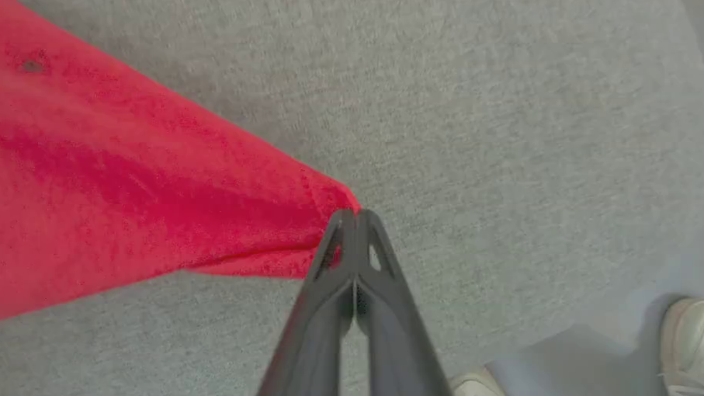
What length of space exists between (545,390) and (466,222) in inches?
19.60

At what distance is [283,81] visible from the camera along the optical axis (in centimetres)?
13.8

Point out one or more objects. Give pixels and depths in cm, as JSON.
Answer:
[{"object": "garment", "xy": [55, 189], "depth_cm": 12.5}]

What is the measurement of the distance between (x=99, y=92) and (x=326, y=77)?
0.252 ft

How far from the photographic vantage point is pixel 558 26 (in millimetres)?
153

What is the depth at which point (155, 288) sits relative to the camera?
0.142 metres

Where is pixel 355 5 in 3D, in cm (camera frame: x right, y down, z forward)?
(0.1, -7.3, 14.0)

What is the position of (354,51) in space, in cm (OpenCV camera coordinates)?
(0.0, -5.5, 14.1)

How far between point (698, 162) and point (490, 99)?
0.345ft

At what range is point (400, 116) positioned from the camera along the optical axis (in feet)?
0.472

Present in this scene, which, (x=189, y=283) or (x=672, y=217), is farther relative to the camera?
(x=672, y=217)

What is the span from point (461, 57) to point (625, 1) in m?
0.085

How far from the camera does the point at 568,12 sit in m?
0.154

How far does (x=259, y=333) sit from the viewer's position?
0.488 ft

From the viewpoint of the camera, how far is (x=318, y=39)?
0.139 m

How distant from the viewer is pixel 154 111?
12.8 centimetres

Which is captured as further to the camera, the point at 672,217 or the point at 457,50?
the point at 672,217
